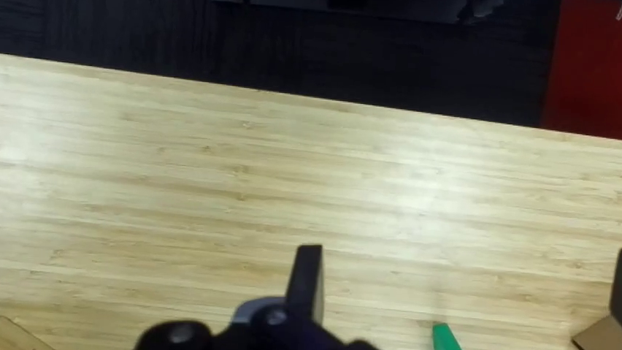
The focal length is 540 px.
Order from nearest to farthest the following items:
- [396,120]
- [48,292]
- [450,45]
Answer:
[396,120] < [48,292] < [450,45]

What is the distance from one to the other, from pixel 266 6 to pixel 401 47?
0.34 m

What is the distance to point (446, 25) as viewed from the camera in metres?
1.32

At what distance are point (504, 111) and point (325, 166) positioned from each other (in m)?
0.96

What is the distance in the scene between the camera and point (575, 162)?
19.75 inches

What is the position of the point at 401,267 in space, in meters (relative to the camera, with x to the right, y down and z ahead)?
(0.089, 0.091, 0.521)

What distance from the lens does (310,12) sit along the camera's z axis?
4.375 ft

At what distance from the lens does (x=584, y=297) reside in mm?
514

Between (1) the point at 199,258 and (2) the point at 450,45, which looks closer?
(1) the point at 199,258

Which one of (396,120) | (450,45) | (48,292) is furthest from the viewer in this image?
(450,45)

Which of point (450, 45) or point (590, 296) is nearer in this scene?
point (590, 296)

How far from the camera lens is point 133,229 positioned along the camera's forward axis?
1.736 ft

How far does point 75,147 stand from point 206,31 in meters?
0.88

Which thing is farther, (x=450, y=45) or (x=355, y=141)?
(x=450, y=45)

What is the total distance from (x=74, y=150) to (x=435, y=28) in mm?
1016

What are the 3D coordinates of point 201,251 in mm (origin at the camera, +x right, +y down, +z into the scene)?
(-104, 74, 528)

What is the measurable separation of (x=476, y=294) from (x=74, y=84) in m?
0.43

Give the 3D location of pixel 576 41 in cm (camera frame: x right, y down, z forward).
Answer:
(67.2, -34.0, 130.9)

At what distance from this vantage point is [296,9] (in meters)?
1.33

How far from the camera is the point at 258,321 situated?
0.374ft

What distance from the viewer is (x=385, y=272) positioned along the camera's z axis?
522mm

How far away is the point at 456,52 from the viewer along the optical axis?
1.33 m

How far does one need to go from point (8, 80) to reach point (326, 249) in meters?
0.33
